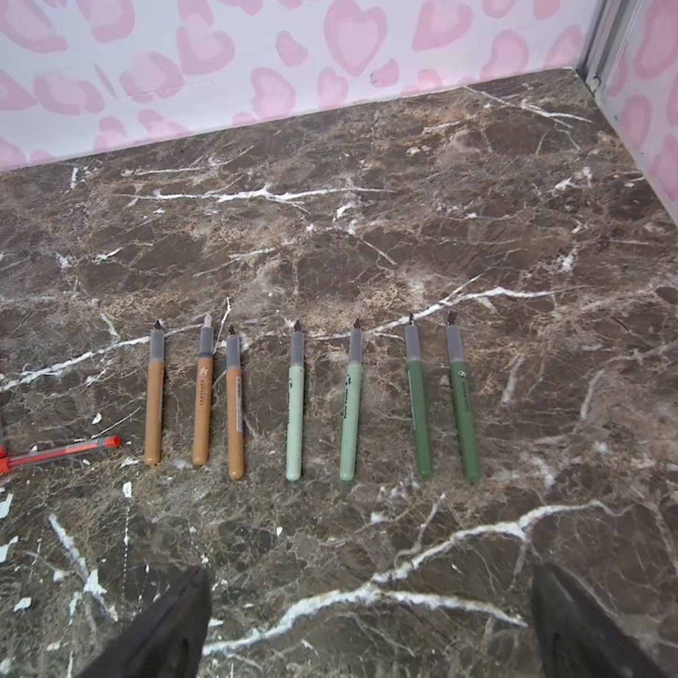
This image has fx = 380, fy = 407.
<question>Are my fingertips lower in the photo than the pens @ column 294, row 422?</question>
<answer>Yes.</answer>
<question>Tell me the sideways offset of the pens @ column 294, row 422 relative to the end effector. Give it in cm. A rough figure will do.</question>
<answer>Left by 6 cm.</answer>
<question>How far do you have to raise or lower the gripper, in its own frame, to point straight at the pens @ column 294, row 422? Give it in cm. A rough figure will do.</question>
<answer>Down by 9 cm.</answer>
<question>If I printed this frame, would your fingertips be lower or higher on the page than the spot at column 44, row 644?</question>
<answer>Higher.</answer>
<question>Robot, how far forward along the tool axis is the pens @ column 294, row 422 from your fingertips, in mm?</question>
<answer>165 mm.</answer>
